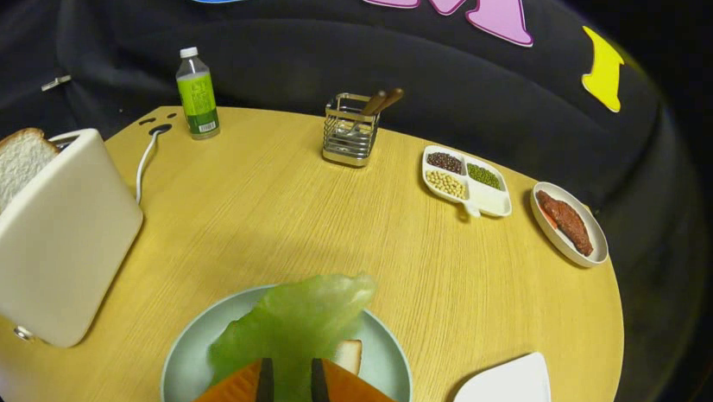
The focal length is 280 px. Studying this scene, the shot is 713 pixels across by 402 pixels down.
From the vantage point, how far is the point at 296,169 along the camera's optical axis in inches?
17.65

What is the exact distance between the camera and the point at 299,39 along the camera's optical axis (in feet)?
1.68

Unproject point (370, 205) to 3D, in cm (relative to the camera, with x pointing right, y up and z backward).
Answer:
(2.0, -0.6, -39.5)

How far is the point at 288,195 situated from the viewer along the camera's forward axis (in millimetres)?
394

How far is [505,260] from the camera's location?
34.4 centimetres

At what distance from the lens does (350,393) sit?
0.303ft

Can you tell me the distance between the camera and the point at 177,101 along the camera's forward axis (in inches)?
25.96

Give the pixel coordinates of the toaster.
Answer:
(50, 240)

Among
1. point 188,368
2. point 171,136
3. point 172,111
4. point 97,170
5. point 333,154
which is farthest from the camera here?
point 172,111

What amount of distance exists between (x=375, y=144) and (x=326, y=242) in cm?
28.7

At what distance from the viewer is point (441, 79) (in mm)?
536

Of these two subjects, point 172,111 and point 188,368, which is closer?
point 188,368

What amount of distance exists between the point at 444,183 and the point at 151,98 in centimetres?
82.9

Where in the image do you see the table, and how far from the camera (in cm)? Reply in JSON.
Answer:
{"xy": [272, 214], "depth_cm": 35.8}

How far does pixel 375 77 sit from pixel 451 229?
0.40 m

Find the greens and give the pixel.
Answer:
[297, 326]

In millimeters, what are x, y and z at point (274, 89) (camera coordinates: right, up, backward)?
(-176, 312, -609)

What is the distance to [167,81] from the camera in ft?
1.99

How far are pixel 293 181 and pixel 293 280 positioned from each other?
7.59 inches

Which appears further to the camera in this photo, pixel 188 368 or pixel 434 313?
pixel 434 313
